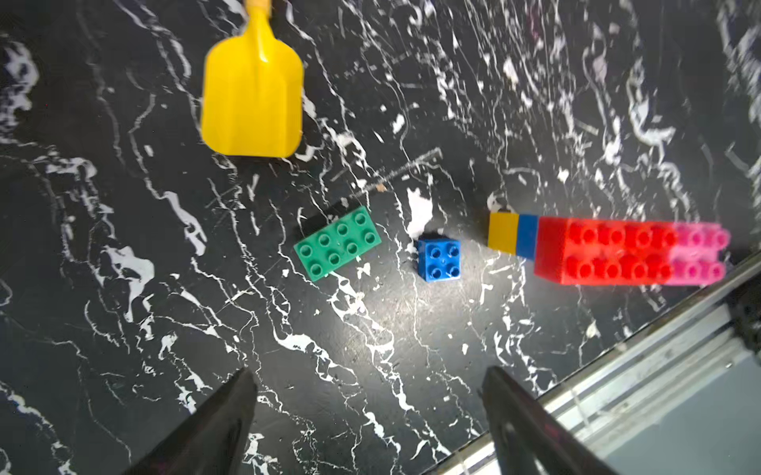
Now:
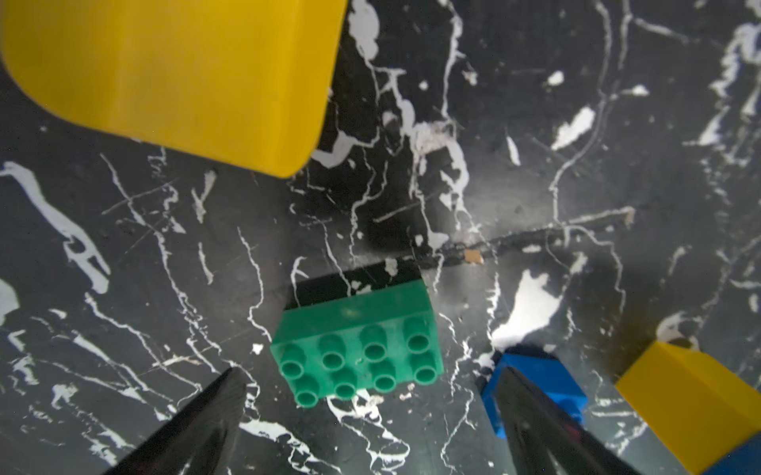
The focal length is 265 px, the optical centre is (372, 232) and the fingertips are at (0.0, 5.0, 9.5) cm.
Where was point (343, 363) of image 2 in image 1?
[330, 242]
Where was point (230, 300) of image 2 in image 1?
[268, 242]
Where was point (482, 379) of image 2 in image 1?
[414, 262]
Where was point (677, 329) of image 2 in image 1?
[497, 203]
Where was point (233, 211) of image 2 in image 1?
[266, 192]
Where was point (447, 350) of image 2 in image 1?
[387, 245]
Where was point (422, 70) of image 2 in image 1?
[333, 116]
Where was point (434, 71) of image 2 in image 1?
[338, 115]
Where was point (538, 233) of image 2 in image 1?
[405, 169]
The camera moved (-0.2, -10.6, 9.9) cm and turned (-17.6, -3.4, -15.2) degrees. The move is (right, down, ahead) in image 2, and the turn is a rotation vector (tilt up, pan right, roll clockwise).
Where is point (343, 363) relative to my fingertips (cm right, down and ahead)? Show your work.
Same point in image 1: (330, 242)
Lens distortion: small
With the camera's turn undone = (330, 242) rotated by (17.6, 3.4, 15.2) degrees = (354, 150)
Shift in y = 150 - 363 = -213 px
Pixels from centre = 150 - 232 = -82 px
Depth = (focal length * move down - pixels from centre * move ahead) / shift = (265 * (-10.6) - (-82) * 9.9) / (-213) = (-2809 - (-811.8)) / (-213) = -1997.2 / (-213) = 9.4 cm
Right of the camera ~ -1.0 cm
Down from the camera ~ 4.4 cm
From the fingertips = (right, down, depth) - fingertips = (-1.0, 4.4, 9.4) - (0.0, 5.0, 9.5) = (-1.0, -0.6, -0.1) cm
Is that point where the fingertips would close? yes
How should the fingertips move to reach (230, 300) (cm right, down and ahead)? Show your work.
Same point in image 1: (268, 242)
Lens distortion: small
With the camera's turn undone = (268, 242) rotated by (17.6, 3.4, 15.2) degrees = (293, 133)
Shift in y = 133 - 300 = -167 px
Pixels from centre = 133 - 232 = -99 px
Depth = (focal length * move down - pixels from centre * move ahead) / shift = (265 * (-10.6) - (-99) * 9.9) / (-167) = (-2809 - (-980.1)) / (-167) = -1828.9 / (-167) = 11.0 cm
Right of the camera ~ -5.8 cm
Down from the camera ~ 2.6 cm
From the fingertips = (right, down, depth) - fingertips = (-5.8, 2.6, 11.0) - (0.0, 5.0, 9.5) = (-5.8, -2.4, 1.5) cm
Is that point where the fingertips would close? no
